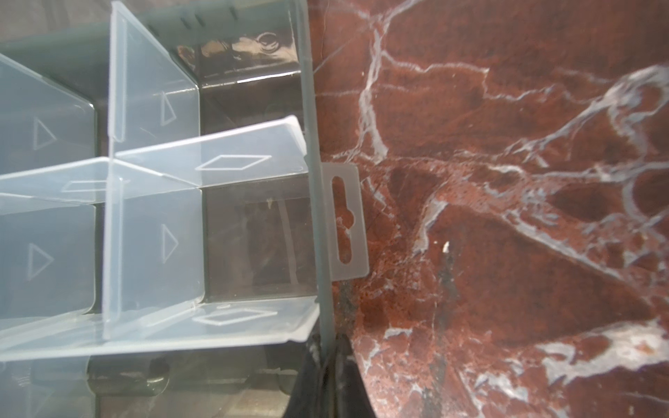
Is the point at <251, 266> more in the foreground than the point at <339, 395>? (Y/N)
N
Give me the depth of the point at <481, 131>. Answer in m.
0.125
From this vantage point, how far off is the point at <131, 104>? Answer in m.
0.108
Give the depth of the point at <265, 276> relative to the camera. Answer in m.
0.139
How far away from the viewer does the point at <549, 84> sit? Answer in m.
0.121
